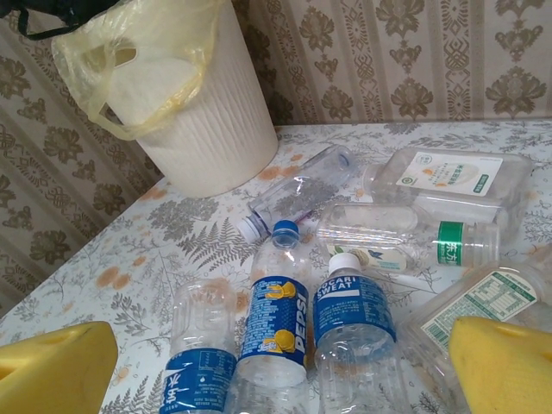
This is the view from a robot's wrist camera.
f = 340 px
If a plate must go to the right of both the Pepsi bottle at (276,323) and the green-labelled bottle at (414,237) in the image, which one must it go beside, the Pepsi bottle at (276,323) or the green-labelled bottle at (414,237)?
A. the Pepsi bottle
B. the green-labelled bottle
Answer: B.
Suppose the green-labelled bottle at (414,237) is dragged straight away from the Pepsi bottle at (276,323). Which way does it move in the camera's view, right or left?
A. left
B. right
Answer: B.
